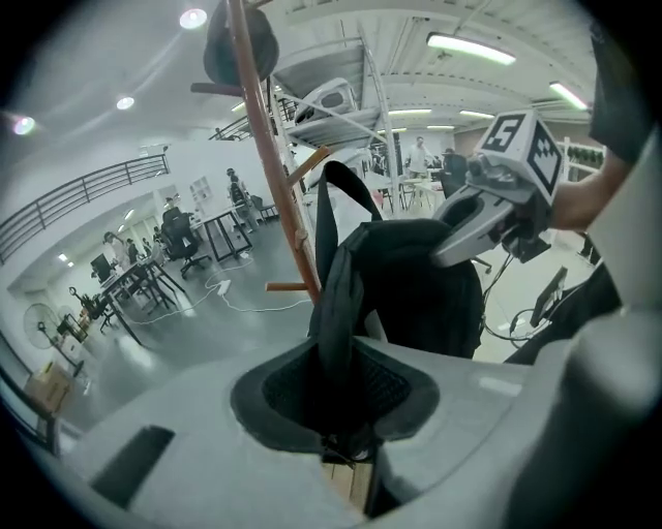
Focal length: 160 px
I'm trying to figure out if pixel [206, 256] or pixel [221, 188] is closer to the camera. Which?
pixel [206, 256]
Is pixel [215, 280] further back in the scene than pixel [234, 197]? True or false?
false
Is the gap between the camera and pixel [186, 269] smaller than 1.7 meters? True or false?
false
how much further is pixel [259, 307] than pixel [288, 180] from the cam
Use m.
1.02 meters
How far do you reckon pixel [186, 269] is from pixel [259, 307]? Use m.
2.35 meters
